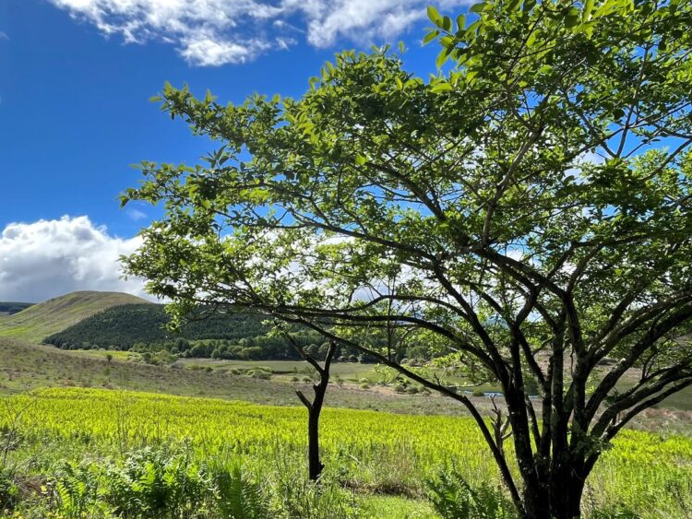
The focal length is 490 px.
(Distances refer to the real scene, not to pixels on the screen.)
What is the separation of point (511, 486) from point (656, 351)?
8.37ft

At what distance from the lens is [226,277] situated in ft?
19.5

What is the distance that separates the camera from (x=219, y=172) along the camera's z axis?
417cm

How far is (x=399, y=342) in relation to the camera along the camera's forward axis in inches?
289

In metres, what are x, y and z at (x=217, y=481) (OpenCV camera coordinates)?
(-1.59, 2.75, 5.86)

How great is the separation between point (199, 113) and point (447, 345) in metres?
4.70

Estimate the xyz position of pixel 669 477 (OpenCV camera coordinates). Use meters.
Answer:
(6.59, 4.45, 9.80)

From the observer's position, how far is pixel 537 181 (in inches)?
195

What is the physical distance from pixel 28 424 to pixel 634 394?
16.9 m

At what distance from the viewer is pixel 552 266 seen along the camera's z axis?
5.72 metres

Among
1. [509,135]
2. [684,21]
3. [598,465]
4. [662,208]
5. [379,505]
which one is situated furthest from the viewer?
[598,465]

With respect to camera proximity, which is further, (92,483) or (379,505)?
(379,505)

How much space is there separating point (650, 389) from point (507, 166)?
127 inches

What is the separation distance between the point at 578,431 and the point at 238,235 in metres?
4.49

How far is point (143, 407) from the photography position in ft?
79.4

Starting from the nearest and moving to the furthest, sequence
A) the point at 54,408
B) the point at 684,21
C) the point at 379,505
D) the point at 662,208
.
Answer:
1. the point at 684,21
2. the point at 662,208
3. the point at 379,505
4. the point at 54,408

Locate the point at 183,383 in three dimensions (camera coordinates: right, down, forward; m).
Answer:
(-15.01, 11.50, 44.23)

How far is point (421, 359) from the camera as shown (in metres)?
8.60

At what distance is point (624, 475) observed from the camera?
10.5 m

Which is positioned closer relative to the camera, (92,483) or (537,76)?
(537,76)

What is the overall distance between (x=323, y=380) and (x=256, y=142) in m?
5.30

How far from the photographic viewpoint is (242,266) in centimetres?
634

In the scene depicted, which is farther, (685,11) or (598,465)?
(598,465)
